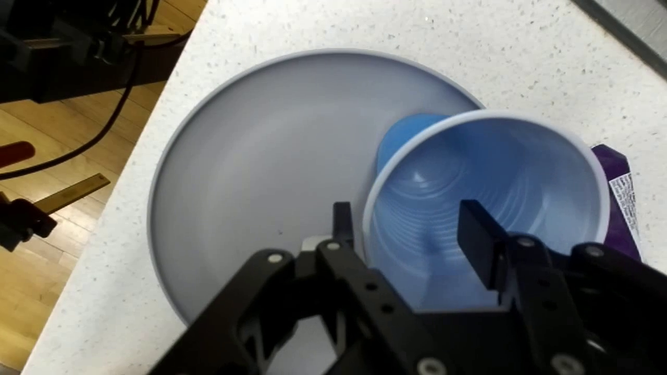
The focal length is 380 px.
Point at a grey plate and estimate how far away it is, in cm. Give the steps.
Location: (269, 154)
Endpoints: (148, 226), (464, 90)
Apparent span = √((464 − 148)² + (226 − 90)²) = 344 px
Physical span ≈ 22.7 cm
Distance from the camera = focal length × physical span ÷ apparent span = 380 × 22.7 ÷ 344 = 25.1 cm
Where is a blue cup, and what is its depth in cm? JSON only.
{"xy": [434, 152], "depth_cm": 23.5}
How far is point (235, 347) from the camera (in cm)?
8.1
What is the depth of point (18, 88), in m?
0.420
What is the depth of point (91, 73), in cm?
51.4
